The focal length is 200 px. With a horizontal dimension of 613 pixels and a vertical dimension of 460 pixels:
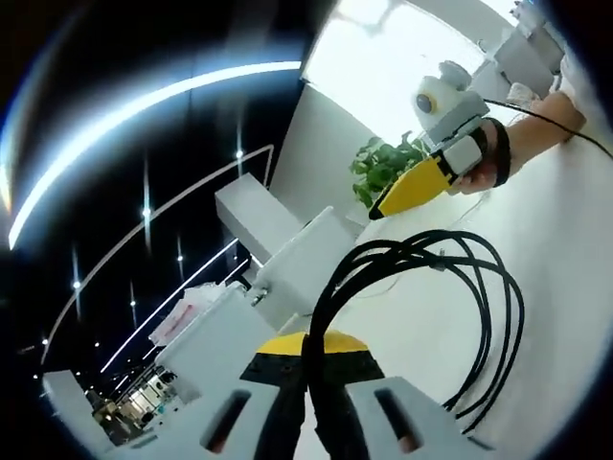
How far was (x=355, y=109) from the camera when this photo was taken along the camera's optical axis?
2.28m

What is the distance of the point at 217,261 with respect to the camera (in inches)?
194.36

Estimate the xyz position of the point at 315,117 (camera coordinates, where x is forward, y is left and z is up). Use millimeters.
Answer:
(2739, -33, 1781)

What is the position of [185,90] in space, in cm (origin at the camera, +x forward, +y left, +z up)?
(111.0, 107.4, 119.8)

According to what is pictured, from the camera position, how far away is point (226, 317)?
56.4 cm

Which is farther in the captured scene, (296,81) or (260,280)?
(296,81)

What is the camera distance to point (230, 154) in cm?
285.8

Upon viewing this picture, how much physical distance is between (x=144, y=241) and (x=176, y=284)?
197.3cm

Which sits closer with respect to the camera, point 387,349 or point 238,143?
point 387,349

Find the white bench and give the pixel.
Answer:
[565,240]

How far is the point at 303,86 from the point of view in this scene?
8.555 ft

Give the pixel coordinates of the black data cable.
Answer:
(485, 319)

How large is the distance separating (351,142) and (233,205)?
6.583 ft

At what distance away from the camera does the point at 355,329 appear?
0.36 metres

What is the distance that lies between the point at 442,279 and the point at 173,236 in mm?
4008

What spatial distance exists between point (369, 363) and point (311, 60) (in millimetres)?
3216

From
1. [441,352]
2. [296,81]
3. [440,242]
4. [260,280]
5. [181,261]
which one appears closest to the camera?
[441,352]

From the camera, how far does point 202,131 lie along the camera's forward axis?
2.08 meters

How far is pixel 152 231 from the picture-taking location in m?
2.57
